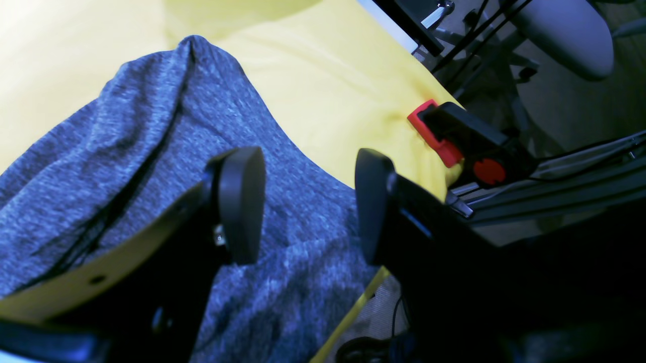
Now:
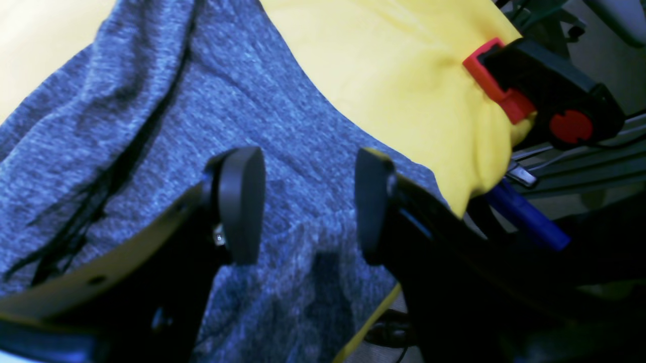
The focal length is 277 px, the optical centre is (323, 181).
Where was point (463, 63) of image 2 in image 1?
[407, 118]
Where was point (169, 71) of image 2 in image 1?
[163, 124]
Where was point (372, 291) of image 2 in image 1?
[335, 309]
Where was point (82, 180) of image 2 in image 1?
[82, 216]
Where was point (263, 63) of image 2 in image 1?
[243, 117]
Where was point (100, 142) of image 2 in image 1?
[100, 184]
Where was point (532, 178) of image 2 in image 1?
[469, 211]
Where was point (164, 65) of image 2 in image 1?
[159, 118]
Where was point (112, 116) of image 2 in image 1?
[112, 162]
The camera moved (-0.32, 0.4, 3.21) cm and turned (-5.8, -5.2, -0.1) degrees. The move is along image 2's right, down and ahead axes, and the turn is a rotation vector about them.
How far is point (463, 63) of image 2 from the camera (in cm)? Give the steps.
Same point in image 1: (407, 118)
Lens distortion: small
Corrected for the turn = (407, 118) rotated by (5.8, 5.2, 0.1) degrees = (438, 85)
Parallax in x = 438 - 463 = -25 px
Pixels from centre = 438 - 323 = 115 px
Depth = (focal length · move right - pixels from centre · move ahead) / parallax = (277 · (-0.32) - 115 · 3.21) / (-25) = (-88.64 - 369.15) / (-25) = -457.79 / (-25) = 18.3 cm
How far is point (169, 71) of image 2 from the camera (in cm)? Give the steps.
Same point in image 1: (163, 124)
Lens distortion: small
Corrected for the turn = (163, 124) rotated by (5.8, 5.2, 0.1) degrees = (192, 97)
Parallax in y = 97 - 71 = 26 px
Pixels from centre = 97 - 181 = -84 px
Depth = (focal length · move down - pixels from centre · move ahead) / parallax = (277 · 0.4 - (-84) · 3.21) / 26 = (110.8 - (-269.64)) / 26 = 380.44 / 26 = 14.6 cm
